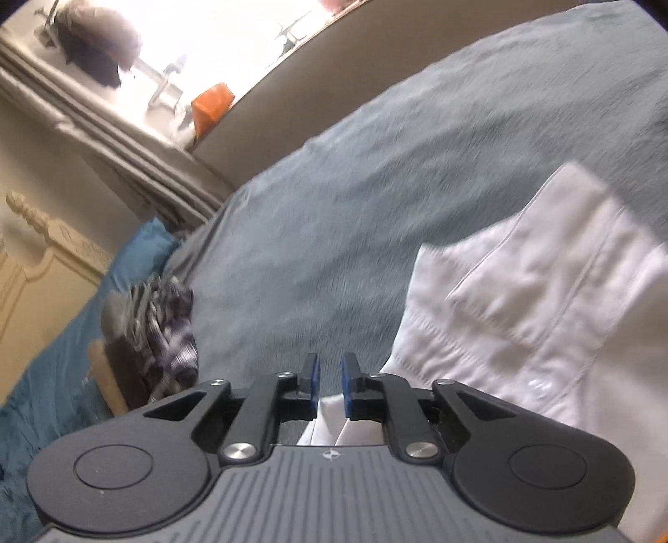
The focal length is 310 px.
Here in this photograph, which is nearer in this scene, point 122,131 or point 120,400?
point 120,400

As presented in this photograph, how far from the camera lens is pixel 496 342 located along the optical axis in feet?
0.433

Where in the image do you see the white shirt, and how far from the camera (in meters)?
(542, 301), 0.120 meters

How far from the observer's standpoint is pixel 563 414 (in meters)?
0.092

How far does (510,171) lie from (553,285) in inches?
4.36

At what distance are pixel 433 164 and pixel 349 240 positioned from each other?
0.102 metres

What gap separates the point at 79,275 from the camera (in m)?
0.971

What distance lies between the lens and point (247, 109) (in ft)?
3.533

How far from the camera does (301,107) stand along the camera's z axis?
1.043 meters

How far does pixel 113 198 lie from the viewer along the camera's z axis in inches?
44.64

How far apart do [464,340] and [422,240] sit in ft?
0.300

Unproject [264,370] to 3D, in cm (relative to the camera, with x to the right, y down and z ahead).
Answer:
(-5.8, 7.3, 25.8)

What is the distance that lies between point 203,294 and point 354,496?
464 mm

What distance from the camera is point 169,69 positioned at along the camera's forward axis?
1.445 meters

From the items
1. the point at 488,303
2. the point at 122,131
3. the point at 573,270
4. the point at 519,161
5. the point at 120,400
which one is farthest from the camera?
the point at 122,131

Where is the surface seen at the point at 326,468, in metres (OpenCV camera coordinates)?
(-0.001, 0.036, 0.053)

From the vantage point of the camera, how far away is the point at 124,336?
0.399 meters

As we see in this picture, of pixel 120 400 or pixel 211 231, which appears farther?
pixel 211 231
